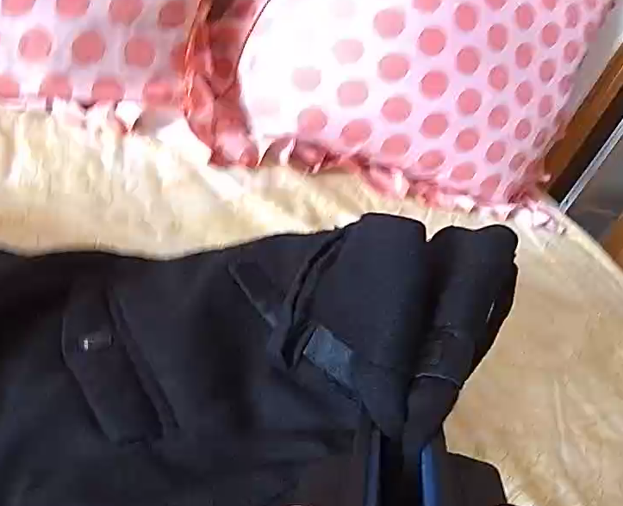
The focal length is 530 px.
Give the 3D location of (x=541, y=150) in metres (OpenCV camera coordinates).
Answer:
(0.274, -0.129, 0.592)

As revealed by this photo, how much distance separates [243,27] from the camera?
47.8 cm

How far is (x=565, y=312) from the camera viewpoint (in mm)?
487

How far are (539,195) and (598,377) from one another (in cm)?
35.4

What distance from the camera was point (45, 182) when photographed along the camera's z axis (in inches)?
12.91

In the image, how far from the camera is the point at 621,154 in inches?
56.57

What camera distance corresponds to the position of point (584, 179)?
1.473 meters

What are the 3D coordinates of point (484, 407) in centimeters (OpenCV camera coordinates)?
(11.3, 10.2, 32.7)

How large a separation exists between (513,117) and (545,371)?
0.918 feet

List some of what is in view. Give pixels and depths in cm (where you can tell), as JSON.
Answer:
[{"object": "yellow bedspread", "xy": [584, 380], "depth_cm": 40.4}, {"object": "black pants", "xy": [0, 380]}]

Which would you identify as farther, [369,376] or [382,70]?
[382,70]

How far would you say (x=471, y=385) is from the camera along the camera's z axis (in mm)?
339

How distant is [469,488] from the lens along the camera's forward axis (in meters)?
0.087

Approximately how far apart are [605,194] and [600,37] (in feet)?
3.286

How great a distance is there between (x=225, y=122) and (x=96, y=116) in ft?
0.388

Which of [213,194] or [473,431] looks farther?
[213,194]

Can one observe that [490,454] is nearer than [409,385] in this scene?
No

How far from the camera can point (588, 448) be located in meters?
0.334
